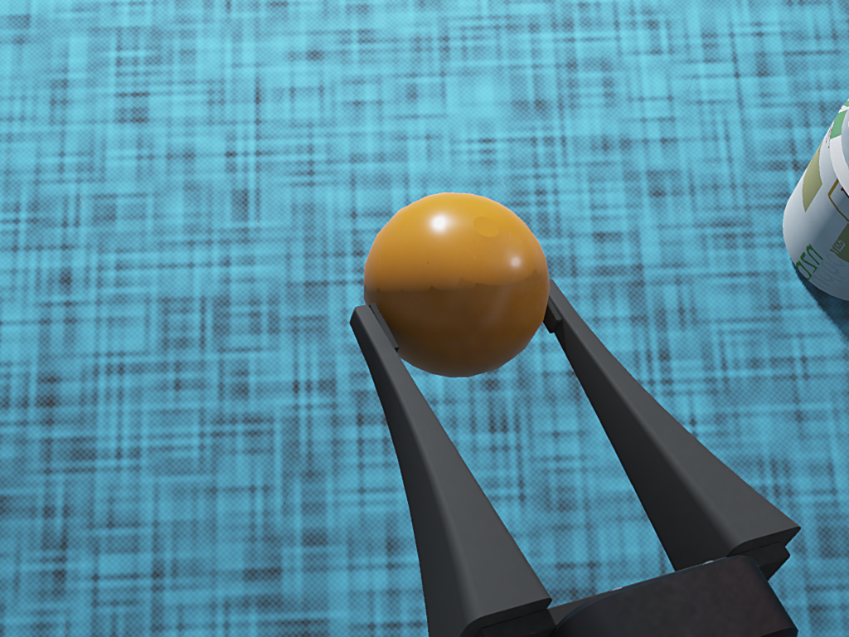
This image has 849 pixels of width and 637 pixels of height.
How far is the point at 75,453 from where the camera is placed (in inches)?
25.64

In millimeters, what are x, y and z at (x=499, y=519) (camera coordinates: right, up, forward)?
(22, -58, 435)

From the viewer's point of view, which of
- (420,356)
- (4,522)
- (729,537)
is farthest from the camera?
(4,522)

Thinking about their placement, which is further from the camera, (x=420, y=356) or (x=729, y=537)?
(x=420, y=356)

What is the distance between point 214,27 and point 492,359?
30.5 centimetres

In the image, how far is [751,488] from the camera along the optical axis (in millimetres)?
473

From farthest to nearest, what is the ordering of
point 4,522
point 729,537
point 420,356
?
1. point 4,522
2. point 420,356
3. point 729,537

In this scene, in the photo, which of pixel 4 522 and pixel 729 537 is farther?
pixel 4 522

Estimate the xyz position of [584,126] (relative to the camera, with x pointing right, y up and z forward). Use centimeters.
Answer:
(7.5, 9.0, 70.7)

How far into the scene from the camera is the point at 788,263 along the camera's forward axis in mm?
685

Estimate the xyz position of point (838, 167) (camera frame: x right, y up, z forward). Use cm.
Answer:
(16.5, 6.0, 60.4)

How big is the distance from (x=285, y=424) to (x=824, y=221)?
244mm

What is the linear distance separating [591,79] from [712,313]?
0.419ft

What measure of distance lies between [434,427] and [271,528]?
205 mm

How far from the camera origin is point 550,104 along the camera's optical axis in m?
0.71

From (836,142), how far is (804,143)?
10.0 cm

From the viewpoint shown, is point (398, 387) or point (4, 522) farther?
point (4, 522)

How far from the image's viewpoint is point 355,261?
683 millimetres

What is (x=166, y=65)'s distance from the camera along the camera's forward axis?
2.349ft

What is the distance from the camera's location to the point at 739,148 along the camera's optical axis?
0.70 meters

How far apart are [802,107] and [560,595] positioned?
0.849 feet

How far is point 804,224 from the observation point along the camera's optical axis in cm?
65.2

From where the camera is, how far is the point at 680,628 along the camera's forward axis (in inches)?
16.29
